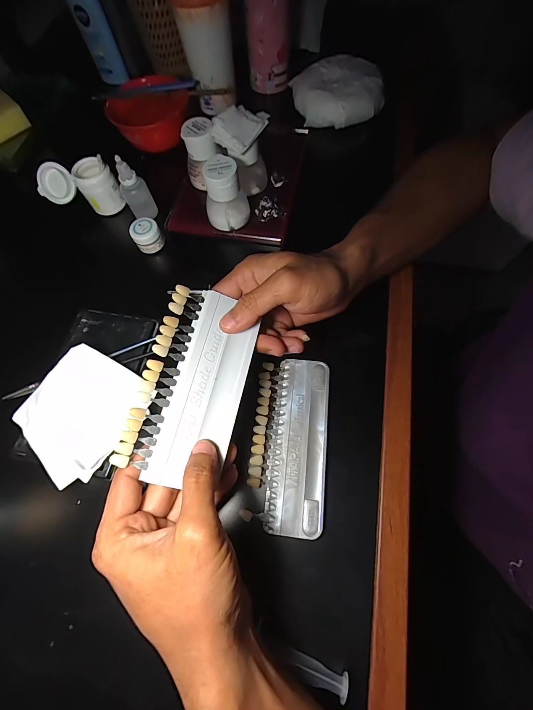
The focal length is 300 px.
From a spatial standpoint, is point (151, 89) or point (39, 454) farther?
point (151, 89)

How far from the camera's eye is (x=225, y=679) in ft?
0.496

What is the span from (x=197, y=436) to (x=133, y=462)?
0.149ft

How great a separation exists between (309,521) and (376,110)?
514 millimetres

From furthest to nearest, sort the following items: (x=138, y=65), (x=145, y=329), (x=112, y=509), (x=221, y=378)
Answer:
1. (x=138, y=65)
2. (x=145, y=329)
3. (x=221, y=378)
4. (x=112, y=509)

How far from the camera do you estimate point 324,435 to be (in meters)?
0.273

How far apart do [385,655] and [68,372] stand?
1.086 feet

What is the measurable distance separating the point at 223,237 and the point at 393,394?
0.259m

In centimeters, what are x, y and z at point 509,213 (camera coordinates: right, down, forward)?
(24.0, -14.0, 29.9)

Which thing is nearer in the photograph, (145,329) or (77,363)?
(77,363)

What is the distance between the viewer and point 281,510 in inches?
9.55

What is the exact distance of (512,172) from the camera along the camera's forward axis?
11.21 inches

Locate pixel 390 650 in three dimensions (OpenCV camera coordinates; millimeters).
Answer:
(87, 208, 212)

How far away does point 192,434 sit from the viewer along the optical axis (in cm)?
22.0

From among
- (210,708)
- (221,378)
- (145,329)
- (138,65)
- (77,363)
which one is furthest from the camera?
(138,65)

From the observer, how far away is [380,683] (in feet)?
0.680

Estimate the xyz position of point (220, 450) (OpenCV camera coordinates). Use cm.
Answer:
(-3.4, 7.0, 22.2)

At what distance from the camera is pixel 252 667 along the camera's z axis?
0.165m

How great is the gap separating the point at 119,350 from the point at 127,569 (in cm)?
18.9

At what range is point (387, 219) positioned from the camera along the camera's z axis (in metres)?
0.271

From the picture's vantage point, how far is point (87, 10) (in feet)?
1.402

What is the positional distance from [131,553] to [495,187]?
0.442 meters

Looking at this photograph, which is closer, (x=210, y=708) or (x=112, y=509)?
(x=210, y=708)
